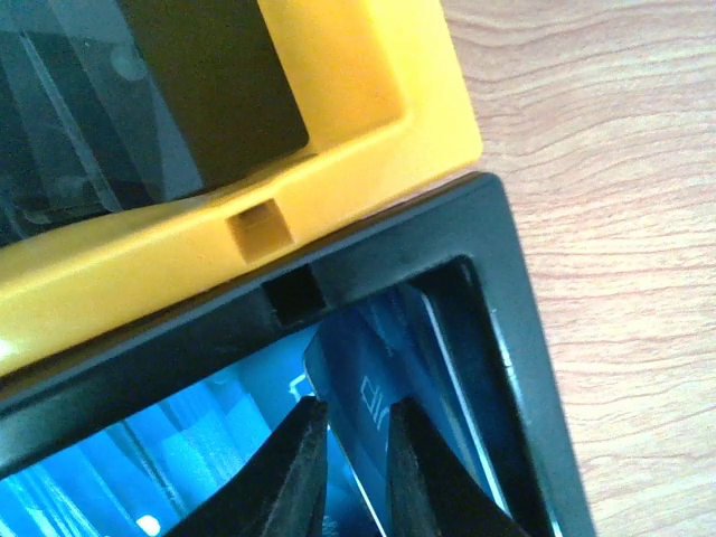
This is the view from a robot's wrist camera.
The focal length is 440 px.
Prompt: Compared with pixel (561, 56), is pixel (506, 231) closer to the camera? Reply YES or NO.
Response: YES

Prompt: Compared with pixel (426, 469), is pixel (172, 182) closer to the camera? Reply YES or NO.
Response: NO

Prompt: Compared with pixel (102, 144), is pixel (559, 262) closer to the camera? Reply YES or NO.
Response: NO

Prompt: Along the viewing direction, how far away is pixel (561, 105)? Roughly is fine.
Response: 6 in

